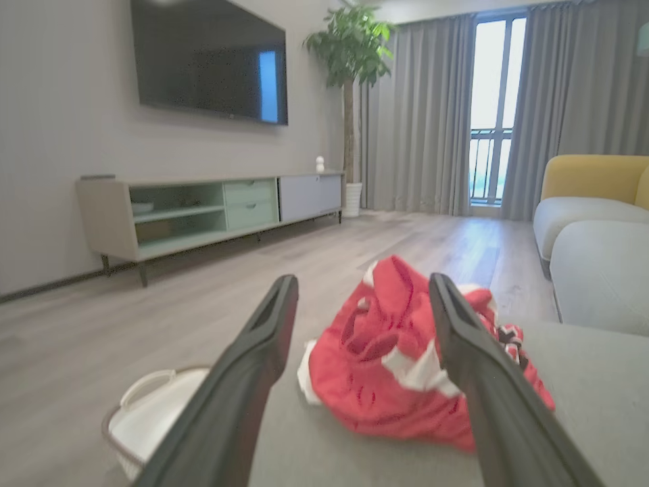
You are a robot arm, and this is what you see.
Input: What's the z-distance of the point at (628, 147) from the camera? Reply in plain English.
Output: The distance between the lens and the point at (628, 147) is 9.0 ft.
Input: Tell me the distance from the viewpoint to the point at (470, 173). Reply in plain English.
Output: The range from the camera to the point at (470, 173) is 11.9 ft.
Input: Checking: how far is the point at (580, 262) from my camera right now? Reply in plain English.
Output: From the look of it, the point at (580, 262) is 3.0 ft from the camera.
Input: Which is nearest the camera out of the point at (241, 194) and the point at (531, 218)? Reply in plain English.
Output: Comparing how far the point at (241, 194) and the point at (531, 218) are from the camera, the nearer is the point at (241, 194).
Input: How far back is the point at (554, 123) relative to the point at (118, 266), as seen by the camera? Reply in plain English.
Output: The difference in camera distance, the point at (554, 123) minus the point at (118, 266), is 3.7 ft.
